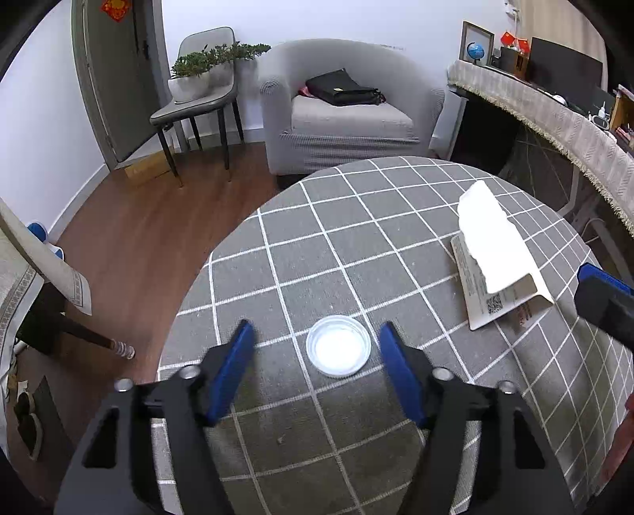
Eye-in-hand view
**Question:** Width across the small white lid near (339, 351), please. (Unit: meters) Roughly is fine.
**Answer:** Best guess: 0.03 m.

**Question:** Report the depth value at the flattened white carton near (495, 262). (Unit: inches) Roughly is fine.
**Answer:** I'd say 4 in.

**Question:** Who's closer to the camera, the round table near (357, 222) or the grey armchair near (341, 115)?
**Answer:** The round table, by the look of it.

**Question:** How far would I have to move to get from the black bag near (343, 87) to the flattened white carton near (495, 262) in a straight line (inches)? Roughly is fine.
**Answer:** Close to 44 in.

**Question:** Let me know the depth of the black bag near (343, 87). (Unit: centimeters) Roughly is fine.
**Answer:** That's 88 cm.

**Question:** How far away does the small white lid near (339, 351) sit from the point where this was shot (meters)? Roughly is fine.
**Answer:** About 0.11 m.

